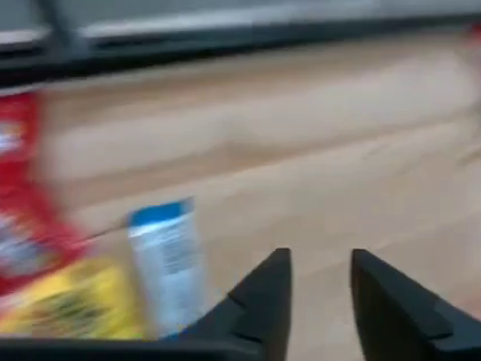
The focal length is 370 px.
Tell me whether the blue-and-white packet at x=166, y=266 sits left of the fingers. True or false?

True

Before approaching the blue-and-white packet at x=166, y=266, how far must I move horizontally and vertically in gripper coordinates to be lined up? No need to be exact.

Left 9 centimetres / down 6 centimetres.

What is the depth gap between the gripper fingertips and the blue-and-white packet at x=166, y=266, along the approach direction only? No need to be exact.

11 centimetres.

